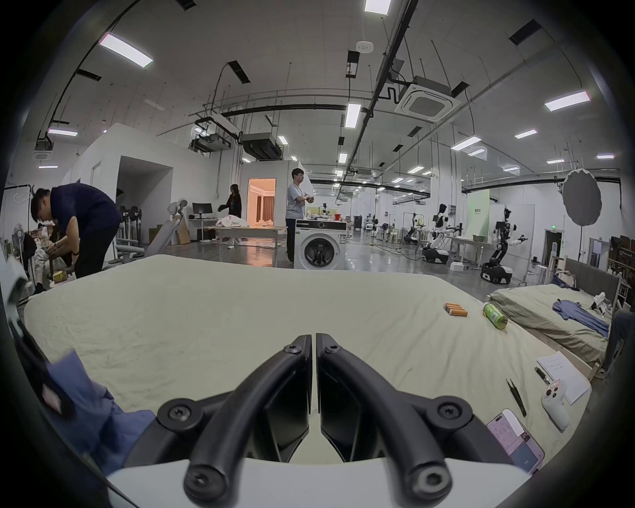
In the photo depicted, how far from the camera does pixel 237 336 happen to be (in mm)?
413

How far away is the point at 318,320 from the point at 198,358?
34.2 cm

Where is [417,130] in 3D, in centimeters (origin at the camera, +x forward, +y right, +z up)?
(624.1, 434.9, 537.3)

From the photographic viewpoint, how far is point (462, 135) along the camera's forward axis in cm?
521.6

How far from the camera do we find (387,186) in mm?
7415

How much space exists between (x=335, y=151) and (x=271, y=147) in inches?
142.84

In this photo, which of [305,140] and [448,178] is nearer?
[448,178]

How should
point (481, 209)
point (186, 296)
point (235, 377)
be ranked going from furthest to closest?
point (481, 209) → point (186, 296) → point (235, 377)

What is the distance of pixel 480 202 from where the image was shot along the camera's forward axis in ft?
12.284

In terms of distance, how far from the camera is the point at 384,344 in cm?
41.7

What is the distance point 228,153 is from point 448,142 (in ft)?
27.819

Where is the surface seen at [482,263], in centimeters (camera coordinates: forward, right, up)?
(380.7, 446.4, -25.3)

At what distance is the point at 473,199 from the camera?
403.5 cm

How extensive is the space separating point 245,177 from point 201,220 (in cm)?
258.7

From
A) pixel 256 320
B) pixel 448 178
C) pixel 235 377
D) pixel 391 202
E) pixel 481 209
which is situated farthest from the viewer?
pixel 391 202

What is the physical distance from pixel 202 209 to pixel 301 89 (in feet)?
16.402

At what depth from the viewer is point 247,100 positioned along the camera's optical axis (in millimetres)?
4735

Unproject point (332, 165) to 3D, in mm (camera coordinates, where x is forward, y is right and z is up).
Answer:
(8112, 713, 4151)

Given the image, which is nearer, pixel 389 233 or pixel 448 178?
pixel 448 178

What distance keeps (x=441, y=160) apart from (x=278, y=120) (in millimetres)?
6628

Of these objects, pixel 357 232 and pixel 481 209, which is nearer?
pixel 481 209

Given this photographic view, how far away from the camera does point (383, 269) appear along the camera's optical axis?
11.729 ft

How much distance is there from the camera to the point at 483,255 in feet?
12.294
